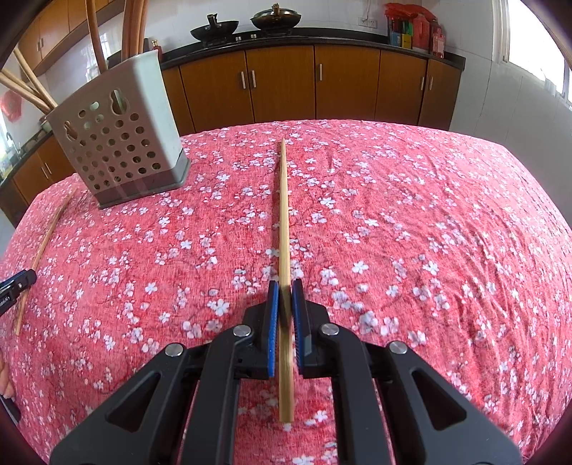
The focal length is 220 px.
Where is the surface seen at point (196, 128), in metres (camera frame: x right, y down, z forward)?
(-0.556, -0.650, 1.193)

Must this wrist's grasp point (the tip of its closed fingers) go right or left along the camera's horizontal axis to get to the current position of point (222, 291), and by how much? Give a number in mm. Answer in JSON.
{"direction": "left", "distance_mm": 41}

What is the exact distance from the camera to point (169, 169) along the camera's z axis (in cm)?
19.5

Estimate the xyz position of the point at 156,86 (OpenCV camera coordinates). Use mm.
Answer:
(-119, -135, 144)

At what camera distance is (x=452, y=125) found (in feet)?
4.090

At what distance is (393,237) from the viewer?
0.154 metres

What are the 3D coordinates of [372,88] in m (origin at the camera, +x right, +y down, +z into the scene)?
(0.550, -0.909, 1.103)

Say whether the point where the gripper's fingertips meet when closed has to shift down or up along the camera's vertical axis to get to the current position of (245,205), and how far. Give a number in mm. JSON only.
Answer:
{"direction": "up", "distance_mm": 60}

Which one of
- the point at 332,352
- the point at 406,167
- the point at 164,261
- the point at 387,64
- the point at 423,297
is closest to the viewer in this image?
the point at 332,352

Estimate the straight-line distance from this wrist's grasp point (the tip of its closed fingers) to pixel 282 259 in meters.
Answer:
0.023

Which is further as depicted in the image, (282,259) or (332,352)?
(282,259)

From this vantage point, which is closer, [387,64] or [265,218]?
[265,218]

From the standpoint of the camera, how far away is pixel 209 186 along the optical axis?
0.206 meters

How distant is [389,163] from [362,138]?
6.3 cm

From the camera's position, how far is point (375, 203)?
0.586 feet

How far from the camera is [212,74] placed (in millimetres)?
952

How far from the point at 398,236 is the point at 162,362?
0.165 m

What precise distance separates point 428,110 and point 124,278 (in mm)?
1845

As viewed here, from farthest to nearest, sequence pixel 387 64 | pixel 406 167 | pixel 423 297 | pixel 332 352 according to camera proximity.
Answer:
pixel 387 64
pixel 406 167
pixel 423 297
pixel 332 352

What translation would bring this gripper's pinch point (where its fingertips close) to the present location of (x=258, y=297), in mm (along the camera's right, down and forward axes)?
(-18, 3, 1)

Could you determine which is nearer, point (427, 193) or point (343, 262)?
point (343, 262)

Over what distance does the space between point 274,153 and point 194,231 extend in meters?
0.128

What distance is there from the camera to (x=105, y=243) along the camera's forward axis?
0.166 meters

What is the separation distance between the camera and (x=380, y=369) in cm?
5.7

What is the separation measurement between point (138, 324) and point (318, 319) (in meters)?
0.122

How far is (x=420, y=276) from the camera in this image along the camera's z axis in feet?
0.425

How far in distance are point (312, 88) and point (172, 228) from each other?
50.37 inches
